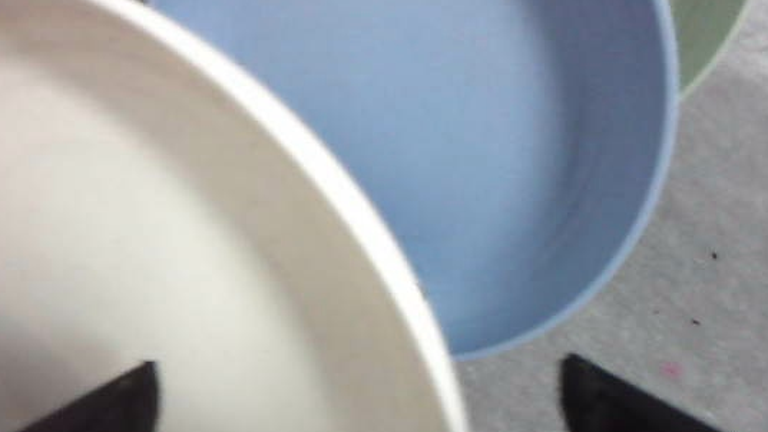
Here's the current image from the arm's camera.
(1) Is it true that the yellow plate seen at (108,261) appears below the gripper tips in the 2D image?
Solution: No.
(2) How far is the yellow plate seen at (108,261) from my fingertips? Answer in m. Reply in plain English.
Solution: It measures 0.072 m.
